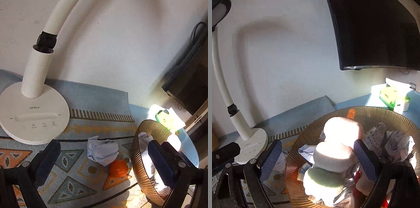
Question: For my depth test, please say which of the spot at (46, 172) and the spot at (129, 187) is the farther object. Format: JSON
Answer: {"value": "spot at (129, 187)"}

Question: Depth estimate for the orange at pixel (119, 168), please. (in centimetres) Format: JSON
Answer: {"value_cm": 18.3}

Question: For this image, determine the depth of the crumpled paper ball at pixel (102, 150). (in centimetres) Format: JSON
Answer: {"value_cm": 18.2}

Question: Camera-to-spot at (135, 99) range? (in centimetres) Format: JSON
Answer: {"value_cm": 49.9}

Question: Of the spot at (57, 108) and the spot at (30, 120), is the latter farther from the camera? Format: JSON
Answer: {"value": false}

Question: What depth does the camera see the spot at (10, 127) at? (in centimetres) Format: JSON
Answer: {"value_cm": 13.0}

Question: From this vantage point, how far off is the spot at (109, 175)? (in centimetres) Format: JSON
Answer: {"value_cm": 18.9}

